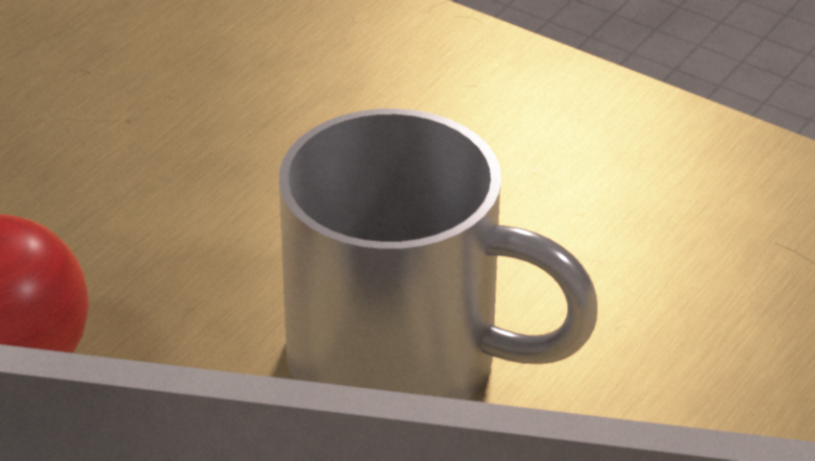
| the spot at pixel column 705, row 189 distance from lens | 0.80 m |
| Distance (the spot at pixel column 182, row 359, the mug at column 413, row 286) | 0.10 m |
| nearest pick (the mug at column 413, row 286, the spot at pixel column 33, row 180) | The mug at column 413, row 286 |
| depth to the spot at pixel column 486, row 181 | 0.69 m |
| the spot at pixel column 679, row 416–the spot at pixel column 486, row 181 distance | 0.10 m |
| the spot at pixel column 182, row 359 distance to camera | 0.73 m |
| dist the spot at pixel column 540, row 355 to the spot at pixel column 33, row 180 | 0.22 m |
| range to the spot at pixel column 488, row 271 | 0.69 m |
